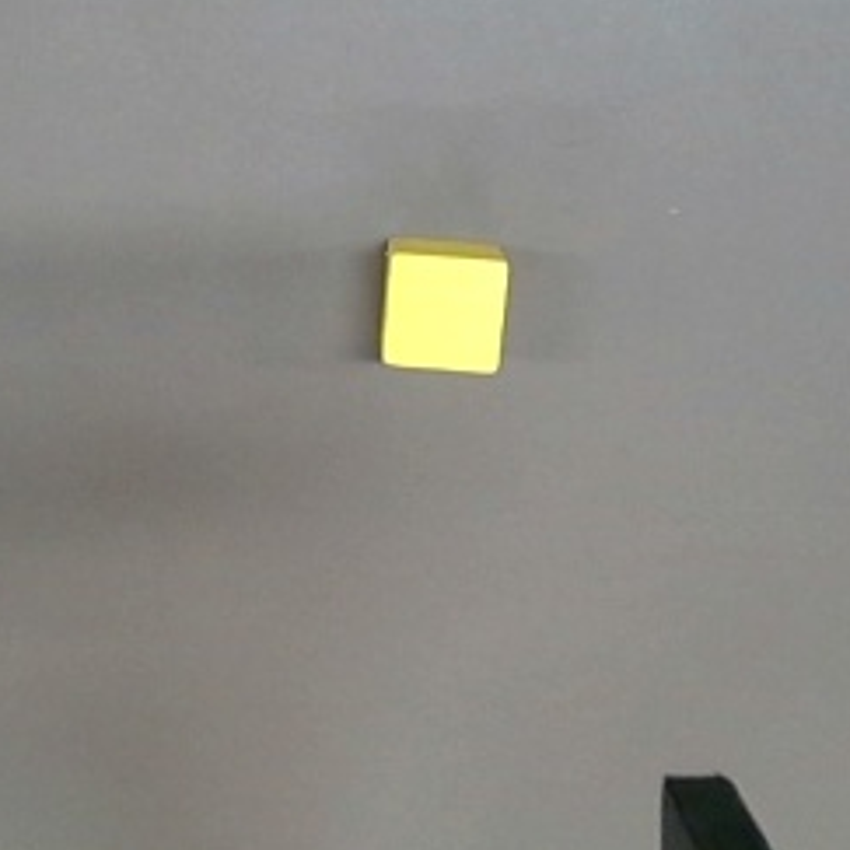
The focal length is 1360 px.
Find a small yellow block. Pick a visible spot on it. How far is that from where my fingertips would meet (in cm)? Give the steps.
Where the fingertips would meet: at (266, 806), depth ≈ 16.4 cm
Small yellow block: at (442, 288), depth ≈ 56.9 cm
Forward = object depth - fingertip depth = 56.9 - 16.4 = 40.5 cm
Right of the fingertips ≈ 4.7 cm
Down from the fingertips ≈ -7.0 cm
Total distance = √(forward² + right² + down²) = √(40.5² + 4.7² + (-7.0)²) = 41.4 cm
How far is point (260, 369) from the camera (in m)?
0.627
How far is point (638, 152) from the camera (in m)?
0.606
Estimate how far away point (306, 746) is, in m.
0.666
